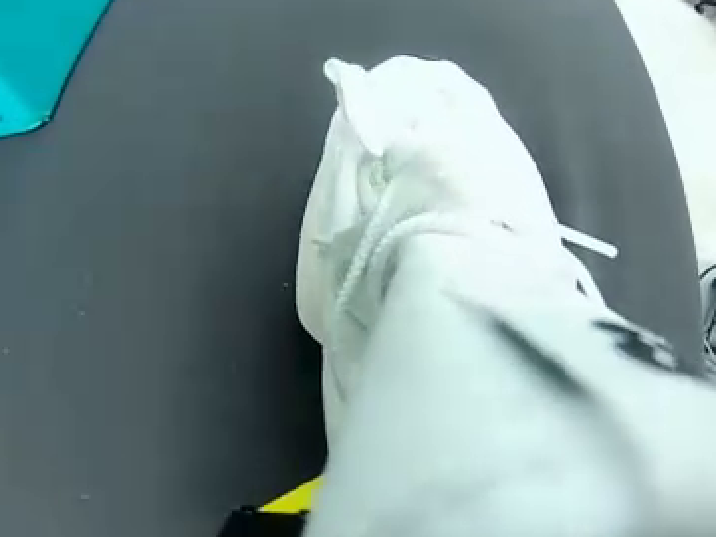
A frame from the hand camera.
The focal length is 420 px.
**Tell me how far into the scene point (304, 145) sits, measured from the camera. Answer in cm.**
About 19.6 cm.

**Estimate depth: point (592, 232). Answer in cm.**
About 20.0 cm.

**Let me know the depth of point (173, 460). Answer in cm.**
About 15.5 cm.

